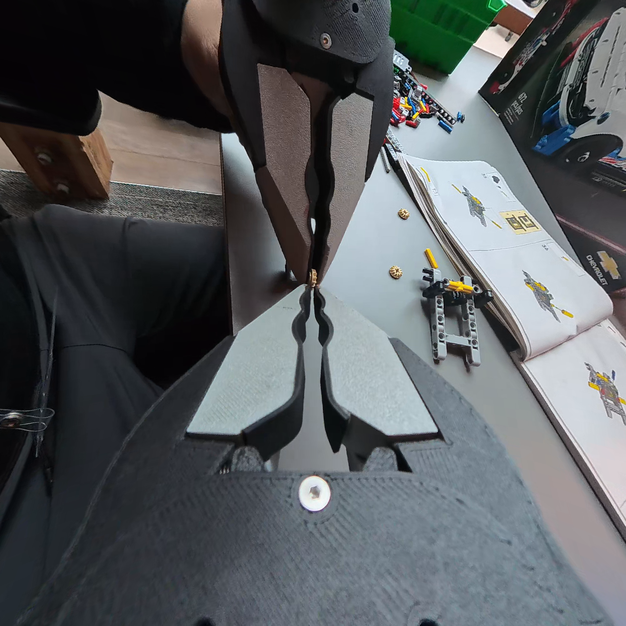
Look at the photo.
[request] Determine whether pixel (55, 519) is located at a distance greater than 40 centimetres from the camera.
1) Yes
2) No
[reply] 2
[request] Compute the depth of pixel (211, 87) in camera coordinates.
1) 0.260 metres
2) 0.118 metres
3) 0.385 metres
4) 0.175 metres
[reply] 4
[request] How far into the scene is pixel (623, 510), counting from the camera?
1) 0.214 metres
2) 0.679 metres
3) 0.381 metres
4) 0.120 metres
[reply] 1
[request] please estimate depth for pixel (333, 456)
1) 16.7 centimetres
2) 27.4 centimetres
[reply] 1
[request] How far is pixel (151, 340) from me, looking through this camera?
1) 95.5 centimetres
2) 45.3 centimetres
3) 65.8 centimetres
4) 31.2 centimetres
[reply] 4
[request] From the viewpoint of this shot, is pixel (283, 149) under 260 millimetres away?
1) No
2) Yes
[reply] 2
